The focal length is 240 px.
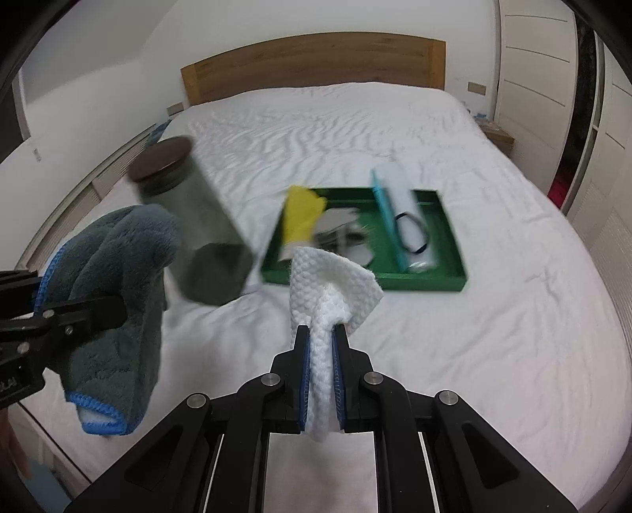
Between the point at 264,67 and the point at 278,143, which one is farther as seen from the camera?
the point at 264,67

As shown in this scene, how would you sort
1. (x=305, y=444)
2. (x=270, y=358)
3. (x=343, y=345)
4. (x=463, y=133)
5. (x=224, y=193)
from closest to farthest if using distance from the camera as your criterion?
(x=343, y=345) < (x=305, y=444) < (x=270, y=358) < (x=224, y=193) < (x=463, y=133)

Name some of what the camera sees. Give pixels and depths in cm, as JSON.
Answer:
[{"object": "white cloth", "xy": [328, 288], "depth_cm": 11.3}, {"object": "bed", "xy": [474, 336], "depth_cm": 26.4}, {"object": "green tray", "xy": [454, 253], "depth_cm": 33.2}]

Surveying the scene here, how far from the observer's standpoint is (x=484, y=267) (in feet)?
1.078

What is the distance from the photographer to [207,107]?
111.3 cm

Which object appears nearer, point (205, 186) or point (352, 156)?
point (205, 186)

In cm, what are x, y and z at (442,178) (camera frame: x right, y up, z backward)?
(28.7, 21.3, -49.3)

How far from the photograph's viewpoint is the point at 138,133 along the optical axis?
1348mm

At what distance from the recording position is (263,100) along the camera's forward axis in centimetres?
103.2

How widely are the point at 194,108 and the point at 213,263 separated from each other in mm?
1471

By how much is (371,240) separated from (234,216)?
0.270 m

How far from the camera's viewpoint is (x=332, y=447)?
0.205 metres

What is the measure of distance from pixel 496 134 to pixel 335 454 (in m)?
1.740

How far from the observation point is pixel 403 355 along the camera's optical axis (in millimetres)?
264

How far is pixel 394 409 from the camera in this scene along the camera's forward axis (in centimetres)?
5.9

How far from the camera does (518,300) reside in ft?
0.929

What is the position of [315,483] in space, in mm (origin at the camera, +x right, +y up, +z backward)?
(-2, -214, -180)

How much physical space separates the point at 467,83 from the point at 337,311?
6.406ft
